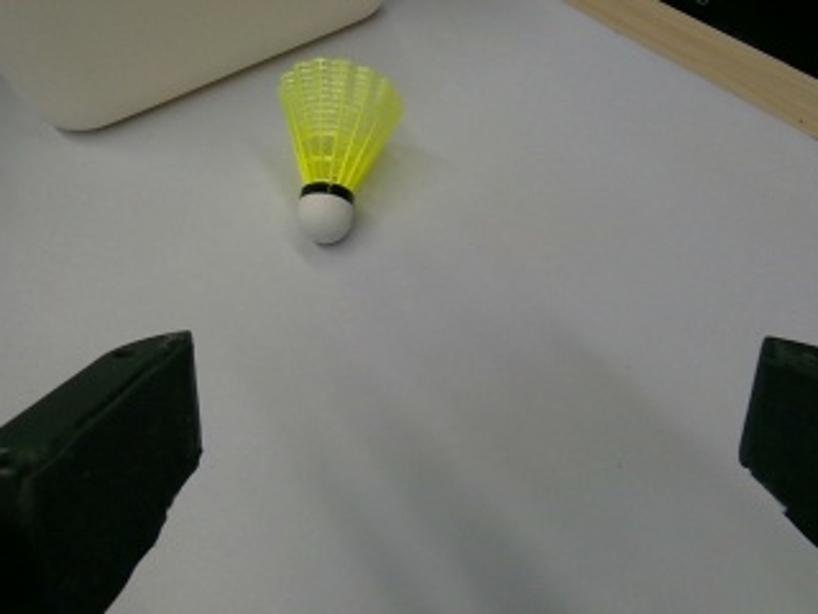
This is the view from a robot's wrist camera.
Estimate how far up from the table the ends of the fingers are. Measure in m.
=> 0.117 m
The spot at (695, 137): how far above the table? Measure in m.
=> 0.000 m
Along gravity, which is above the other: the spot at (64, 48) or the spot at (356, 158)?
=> the spot at (64, 48)
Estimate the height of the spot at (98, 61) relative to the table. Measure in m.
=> 0.044 m
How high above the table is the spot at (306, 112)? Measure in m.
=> 0.044 m
